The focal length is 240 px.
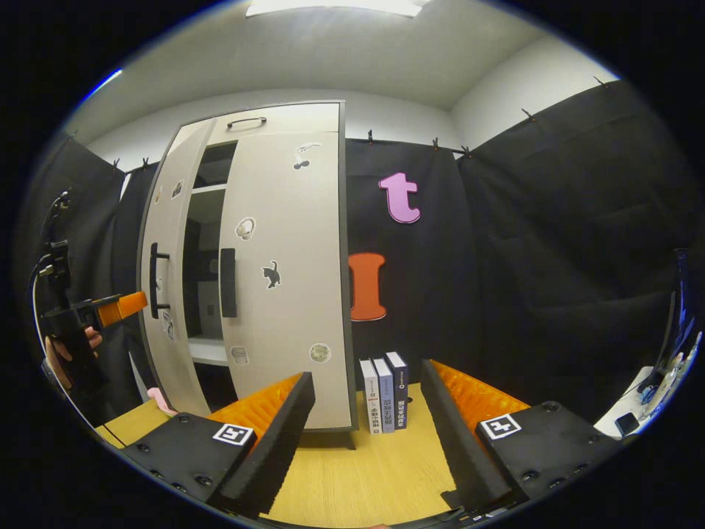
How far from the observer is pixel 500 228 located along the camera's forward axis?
88.7cm

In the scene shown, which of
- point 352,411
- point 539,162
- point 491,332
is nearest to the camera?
point 352,411

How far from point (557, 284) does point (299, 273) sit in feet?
2.908

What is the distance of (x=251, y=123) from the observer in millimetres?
479

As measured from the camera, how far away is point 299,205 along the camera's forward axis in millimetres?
462

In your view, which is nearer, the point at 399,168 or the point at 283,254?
the point at 283,254

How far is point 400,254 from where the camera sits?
0.978 meters

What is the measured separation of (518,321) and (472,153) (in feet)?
3.244

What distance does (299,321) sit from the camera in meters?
0.436

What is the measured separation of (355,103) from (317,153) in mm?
1702

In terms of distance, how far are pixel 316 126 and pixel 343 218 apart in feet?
1.008

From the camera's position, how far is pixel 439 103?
169.9 cm

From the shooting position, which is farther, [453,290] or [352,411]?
[453,290]

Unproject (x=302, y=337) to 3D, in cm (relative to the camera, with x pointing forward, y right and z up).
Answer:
(43.4, -9.9, -16.3)

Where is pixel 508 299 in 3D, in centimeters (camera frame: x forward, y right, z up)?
(84.4, 68.0, -16.9)

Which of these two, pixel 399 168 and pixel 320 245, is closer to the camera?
pixel 320 245

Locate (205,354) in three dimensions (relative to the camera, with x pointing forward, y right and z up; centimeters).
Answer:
(45.6, -36.7, -24.9)

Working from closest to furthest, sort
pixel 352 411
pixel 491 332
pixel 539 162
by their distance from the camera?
pixel 352 411 → pixel 539 162 → pixel 491 332

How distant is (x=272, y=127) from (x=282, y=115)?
0.057 m

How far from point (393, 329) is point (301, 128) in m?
0.891

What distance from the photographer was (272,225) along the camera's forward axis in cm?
45.1

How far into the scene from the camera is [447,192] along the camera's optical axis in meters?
1.037

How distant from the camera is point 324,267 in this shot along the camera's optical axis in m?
0.454
